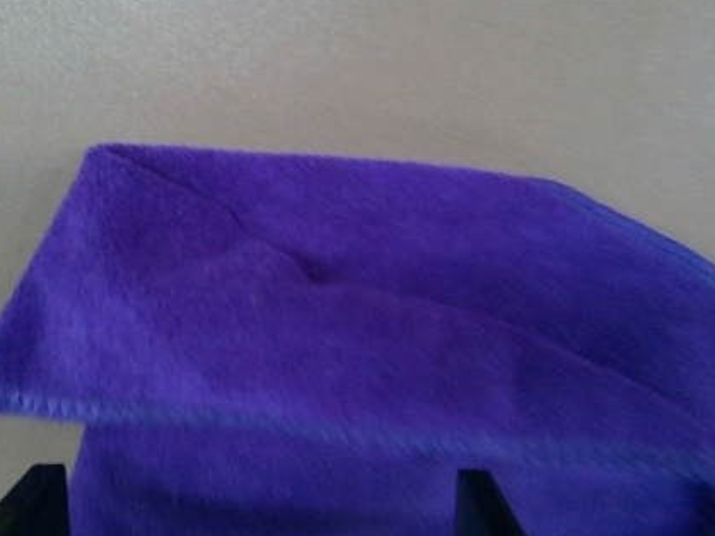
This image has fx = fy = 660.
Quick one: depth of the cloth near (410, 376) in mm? 154
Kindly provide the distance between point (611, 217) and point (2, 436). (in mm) 182
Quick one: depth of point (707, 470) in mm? 167
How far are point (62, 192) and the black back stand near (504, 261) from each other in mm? no black back stand in view
